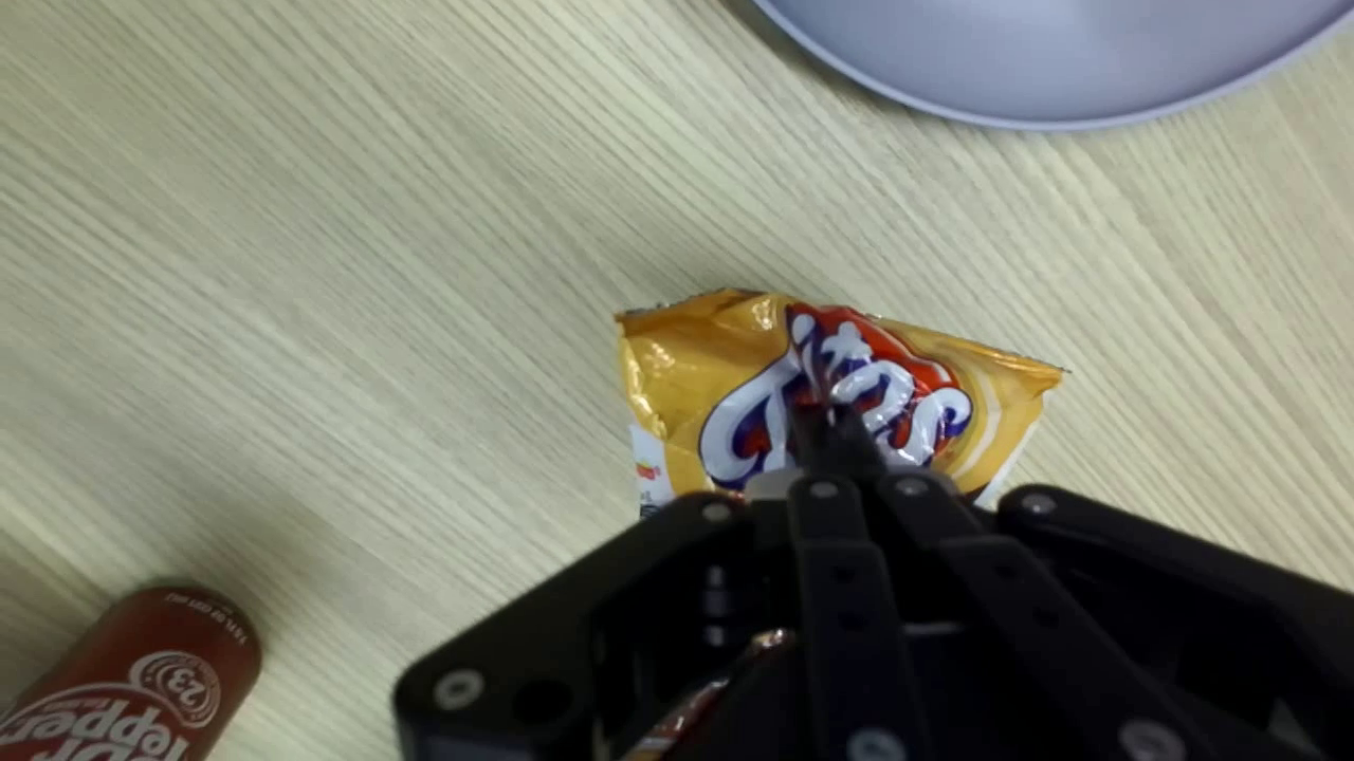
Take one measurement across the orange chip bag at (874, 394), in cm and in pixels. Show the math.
Real size ≈ 9.7 cm
Opposite edges: (628, 404), (1050, 388)
Size in pixels = √((1050 - 628)² + (404 - 388)²) = 422 px
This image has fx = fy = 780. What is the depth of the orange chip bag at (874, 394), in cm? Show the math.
Distance from the camera = focal length · real size / size in pixels = 780 · 9.7 / 422 = 17.9 cm
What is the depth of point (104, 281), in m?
0.248
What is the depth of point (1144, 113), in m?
0.237
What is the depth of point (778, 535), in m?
0.124
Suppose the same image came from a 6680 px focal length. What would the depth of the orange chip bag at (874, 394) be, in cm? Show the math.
Distance from the camera = focal length · real size / size in pixels = 6680 · 9.7 / 422 = 153.5 cm
